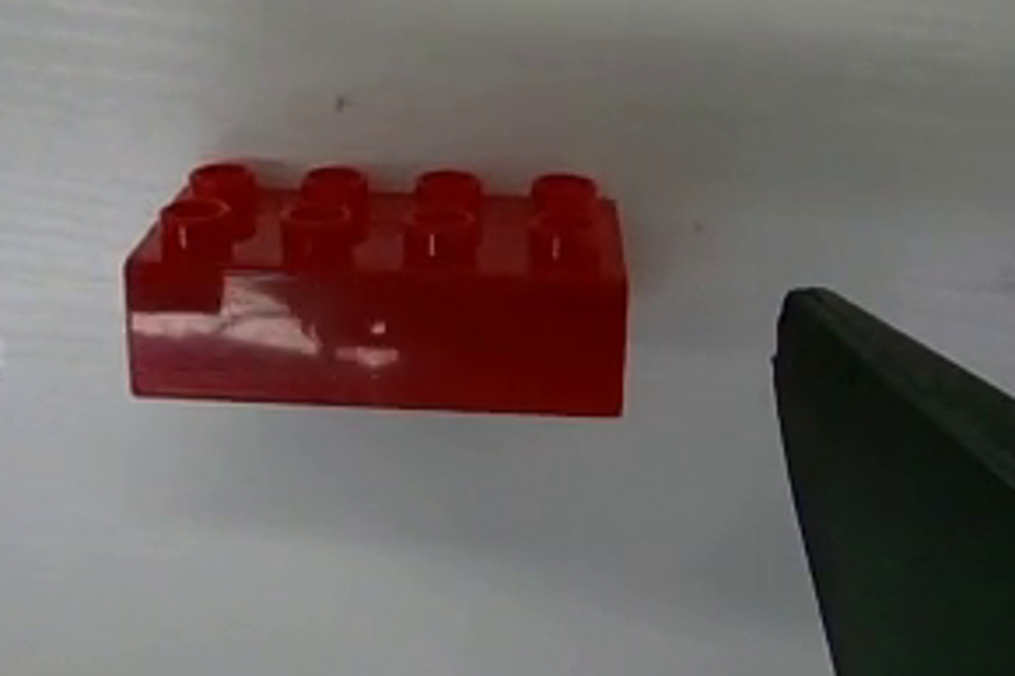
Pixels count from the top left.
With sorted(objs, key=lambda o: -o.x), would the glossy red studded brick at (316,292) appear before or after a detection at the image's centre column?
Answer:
after
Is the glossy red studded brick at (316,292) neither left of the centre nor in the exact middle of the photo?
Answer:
no
